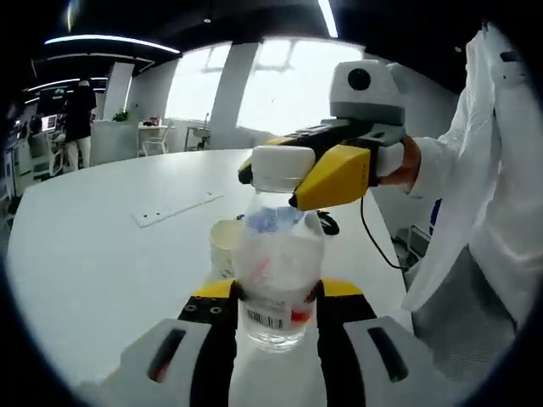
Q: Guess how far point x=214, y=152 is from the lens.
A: 3.8 feet
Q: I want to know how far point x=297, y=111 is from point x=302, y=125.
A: 0.8 feet
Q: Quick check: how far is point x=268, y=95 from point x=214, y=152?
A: 6.3 feet
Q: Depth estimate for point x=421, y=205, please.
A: 6.3 feet
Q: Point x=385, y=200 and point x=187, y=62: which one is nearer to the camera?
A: Point x=385, y=200
